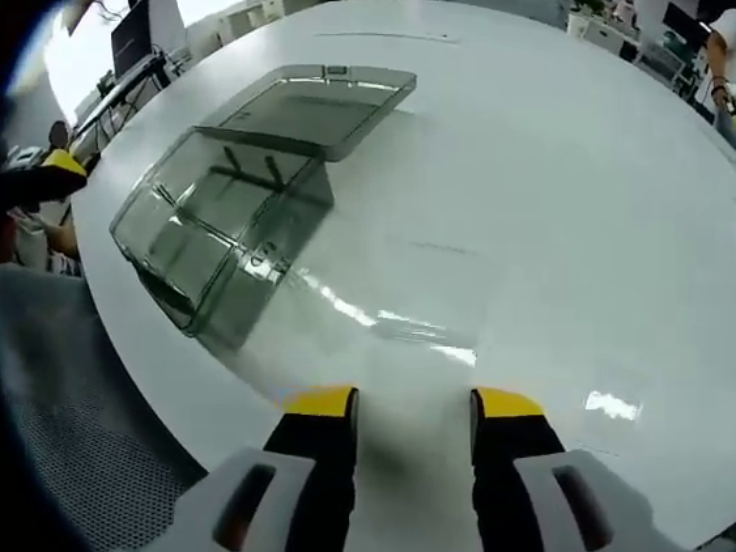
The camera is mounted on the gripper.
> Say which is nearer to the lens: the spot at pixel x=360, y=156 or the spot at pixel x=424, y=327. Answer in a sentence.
From the camera's viewpoint, the closer of the spot at pixel x=360, y=156 and the spot at pixel x=424, y=327 is the spot at pixel x=424, y=327.
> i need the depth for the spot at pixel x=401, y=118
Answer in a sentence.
From the viewpoint of this photo, the spot at pixel x=401, y=118 is 213 millimeters away.
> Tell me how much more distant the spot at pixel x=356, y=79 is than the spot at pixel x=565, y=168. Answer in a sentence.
Measured from the camera, the spot at pixel x=356, y=79 sits behind the spot at pixel x=565, y=168 by 32 millimeters.
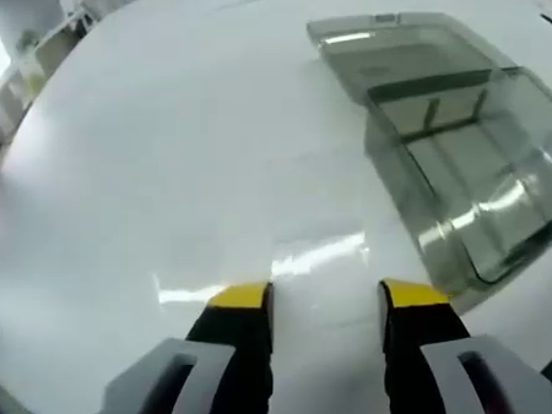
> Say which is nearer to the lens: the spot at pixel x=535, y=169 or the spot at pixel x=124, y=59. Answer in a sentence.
From the camera's viewpoint, the closer of the spot at pixel x=535, y=169 and the spot at pixel x=124, y=59 is the spot at pixel x=535, y=169.
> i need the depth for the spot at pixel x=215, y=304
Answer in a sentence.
From the viewpoint of this photo, the spot at pixel x=215, y=304 is 92 millimeters away.
